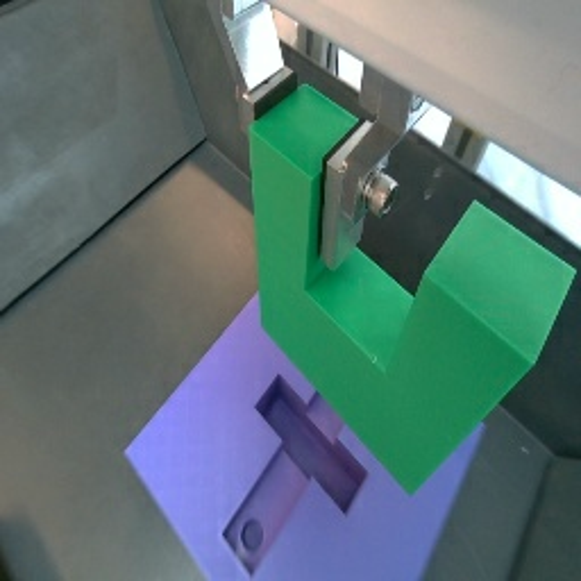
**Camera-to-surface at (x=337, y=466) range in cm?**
34.4

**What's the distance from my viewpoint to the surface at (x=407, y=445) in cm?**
15.0

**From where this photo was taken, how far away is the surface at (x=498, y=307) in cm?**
9.2

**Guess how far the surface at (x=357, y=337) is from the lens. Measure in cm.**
14.2

